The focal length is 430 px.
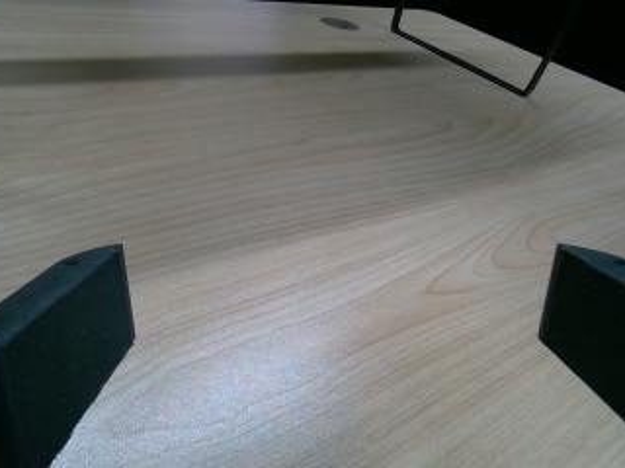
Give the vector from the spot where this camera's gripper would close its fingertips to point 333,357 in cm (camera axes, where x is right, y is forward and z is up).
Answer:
(0.1, 0.1, -2.6)

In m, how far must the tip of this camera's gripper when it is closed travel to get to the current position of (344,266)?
0.031

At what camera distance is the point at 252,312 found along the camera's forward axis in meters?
0.121

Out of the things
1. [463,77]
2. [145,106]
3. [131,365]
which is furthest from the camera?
[463,77]

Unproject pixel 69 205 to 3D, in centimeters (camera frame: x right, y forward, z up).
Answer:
(-8.3, 14.0, 1.0)

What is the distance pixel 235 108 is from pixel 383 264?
127mm

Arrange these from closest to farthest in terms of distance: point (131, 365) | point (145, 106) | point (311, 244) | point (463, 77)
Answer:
1. point (131, 365)
2. point (311, 244)
3. point (145, 106)
4. point (463, 77)

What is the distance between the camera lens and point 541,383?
12.3 centimetres

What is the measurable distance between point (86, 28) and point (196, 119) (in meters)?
0.148

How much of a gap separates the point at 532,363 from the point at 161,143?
0.162 m

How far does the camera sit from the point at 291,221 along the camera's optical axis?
159mm

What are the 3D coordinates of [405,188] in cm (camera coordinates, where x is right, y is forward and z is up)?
(4.2, 19.4, 2.1)

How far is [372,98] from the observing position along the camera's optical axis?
0.276 metres

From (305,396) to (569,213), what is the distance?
0.168m

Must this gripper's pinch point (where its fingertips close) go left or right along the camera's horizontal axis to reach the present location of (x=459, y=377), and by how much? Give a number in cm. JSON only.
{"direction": "right", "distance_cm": 3.6}

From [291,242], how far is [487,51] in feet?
1.288

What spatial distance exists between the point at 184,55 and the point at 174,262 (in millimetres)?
196

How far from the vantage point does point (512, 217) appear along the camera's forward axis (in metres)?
0.193

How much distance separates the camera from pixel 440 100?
299mm

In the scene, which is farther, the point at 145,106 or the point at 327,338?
the point at 145,106

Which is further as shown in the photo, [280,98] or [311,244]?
[280,98]

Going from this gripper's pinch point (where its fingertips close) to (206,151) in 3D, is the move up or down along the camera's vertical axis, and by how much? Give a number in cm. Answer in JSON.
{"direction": "up", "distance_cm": 4.4}

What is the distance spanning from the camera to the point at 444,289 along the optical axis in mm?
146

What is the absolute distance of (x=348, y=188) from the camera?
0.606 feet

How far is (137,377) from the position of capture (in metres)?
0.098

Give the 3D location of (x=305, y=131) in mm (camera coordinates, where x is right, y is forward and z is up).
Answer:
(-4, 220, 53)

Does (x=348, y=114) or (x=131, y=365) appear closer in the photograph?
(x=131, y=365)
